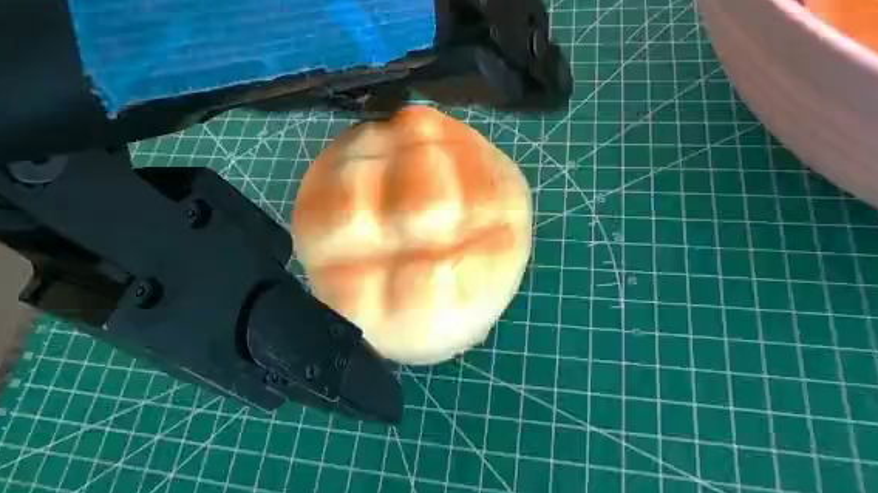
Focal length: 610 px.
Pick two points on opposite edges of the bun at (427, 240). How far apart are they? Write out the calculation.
Real span ≈ 7.2 cm
Edge pixels: (328, 146), (502, 311)
Span in the image = √((502 − 328)² + (311 − 146)²) = 240 px
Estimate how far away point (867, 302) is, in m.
0.17
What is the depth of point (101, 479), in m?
0.19
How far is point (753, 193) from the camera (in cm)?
19.8
